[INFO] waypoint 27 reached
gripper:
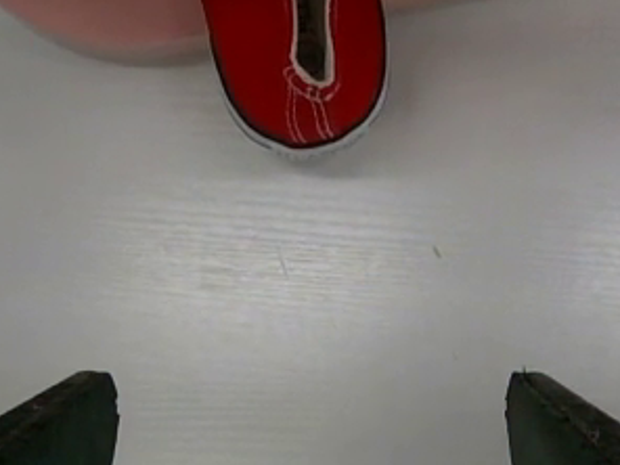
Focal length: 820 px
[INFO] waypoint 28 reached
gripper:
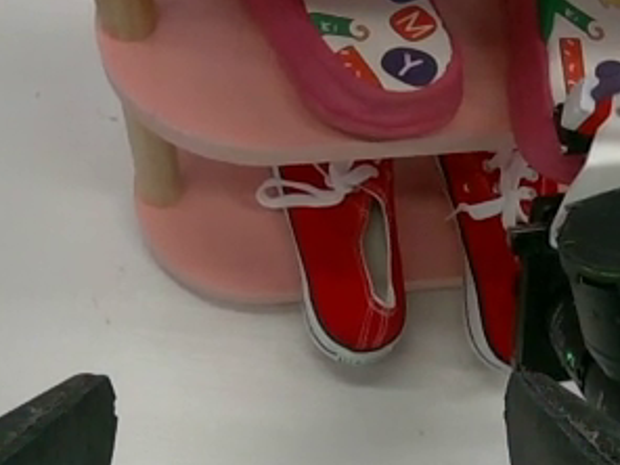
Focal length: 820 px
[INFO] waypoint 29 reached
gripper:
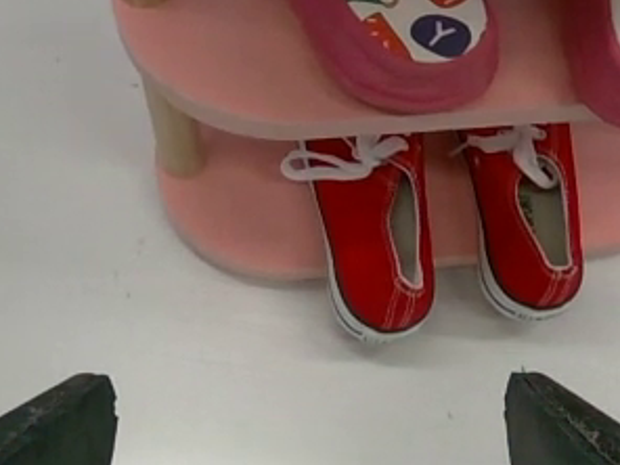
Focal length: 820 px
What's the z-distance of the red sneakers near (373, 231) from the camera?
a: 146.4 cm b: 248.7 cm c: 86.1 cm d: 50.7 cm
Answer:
d
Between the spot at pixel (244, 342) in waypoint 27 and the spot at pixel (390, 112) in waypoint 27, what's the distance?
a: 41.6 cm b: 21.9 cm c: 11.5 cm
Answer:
c
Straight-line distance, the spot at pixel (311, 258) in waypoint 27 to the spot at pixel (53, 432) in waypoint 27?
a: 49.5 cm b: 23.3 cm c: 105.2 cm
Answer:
b
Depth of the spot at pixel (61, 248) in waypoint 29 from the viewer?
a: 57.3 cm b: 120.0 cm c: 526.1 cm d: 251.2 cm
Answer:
a
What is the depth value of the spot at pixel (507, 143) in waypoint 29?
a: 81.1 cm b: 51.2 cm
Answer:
b
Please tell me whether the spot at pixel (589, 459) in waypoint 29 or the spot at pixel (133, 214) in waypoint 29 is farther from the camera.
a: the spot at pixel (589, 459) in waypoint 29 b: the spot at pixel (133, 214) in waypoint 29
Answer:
b
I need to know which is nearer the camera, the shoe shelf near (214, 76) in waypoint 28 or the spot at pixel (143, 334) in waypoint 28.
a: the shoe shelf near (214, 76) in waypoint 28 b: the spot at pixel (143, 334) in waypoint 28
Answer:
a
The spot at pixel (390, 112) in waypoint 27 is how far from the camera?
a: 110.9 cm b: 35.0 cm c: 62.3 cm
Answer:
b
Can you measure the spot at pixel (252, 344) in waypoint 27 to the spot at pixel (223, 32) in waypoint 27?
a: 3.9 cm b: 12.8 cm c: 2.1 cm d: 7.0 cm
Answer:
b
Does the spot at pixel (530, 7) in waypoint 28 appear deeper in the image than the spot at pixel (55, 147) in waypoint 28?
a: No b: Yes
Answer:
a
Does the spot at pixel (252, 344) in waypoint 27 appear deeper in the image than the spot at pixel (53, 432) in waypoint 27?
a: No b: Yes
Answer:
b
